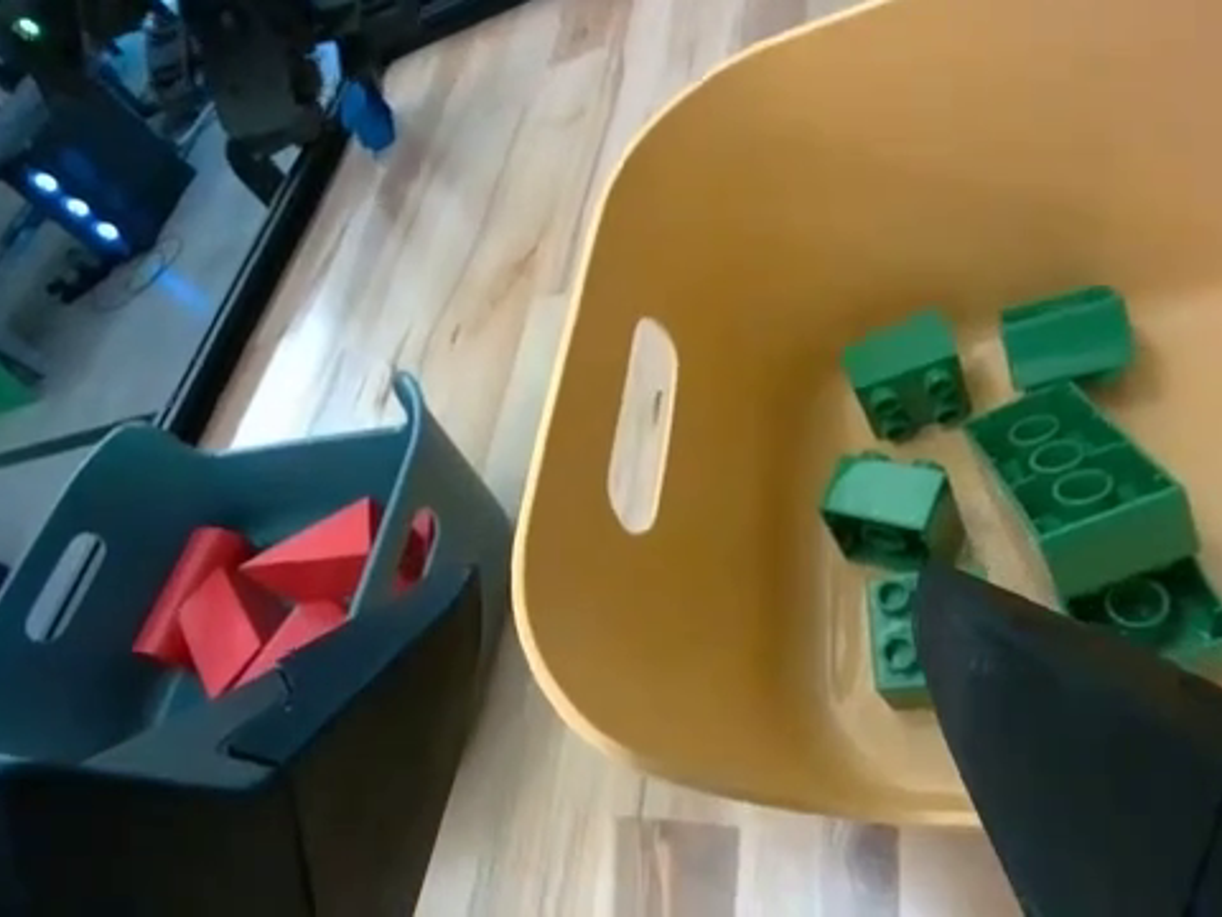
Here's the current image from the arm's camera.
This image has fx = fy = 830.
Which half of the photo, left or right, would you crop off to get rid of the green block located at (902, 365)?
1) right 2) left
Answer: 1
If the green block located at (902, 365) were shoved to the right across the picture, would it head toward the middle or the edge?
1) the edge 2) the middle
Answer: 1
